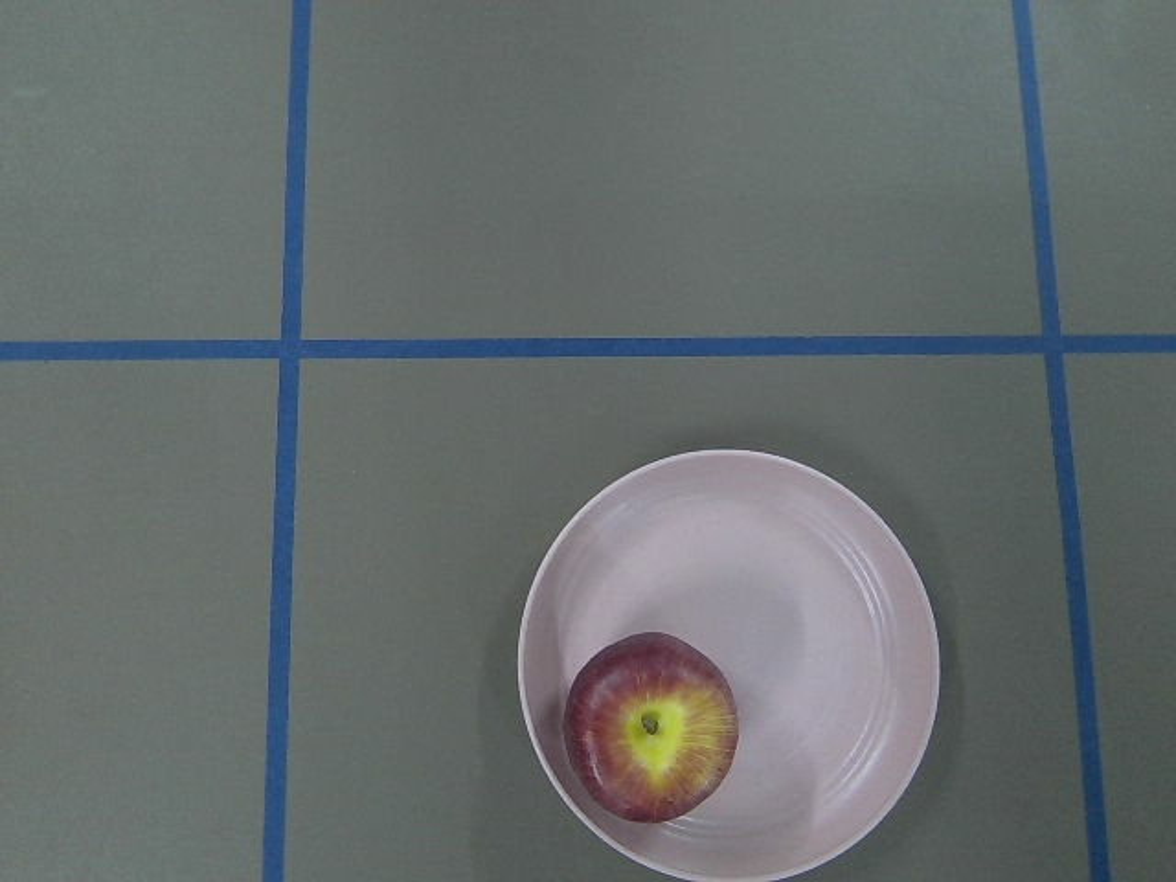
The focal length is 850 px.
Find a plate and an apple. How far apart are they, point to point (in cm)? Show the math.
Plate: at (741, 552), depth ≈ 43.1 cm
Apple: at (651, 721), depth ≈ 35.6 cm
Gap in the image plane ≈ 8.0 cm
Depth gap = 43.1 - 35.6 = 7.5 cm
Straight-line distance = sqrt(gap in the image plane^2 + depth gap^2) = sqrt(8.0^2 + 7.5^2) = 11.0 cm
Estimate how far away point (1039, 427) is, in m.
0.45
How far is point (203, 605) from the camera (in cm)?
42.4
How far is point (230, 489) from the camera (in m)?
0.43
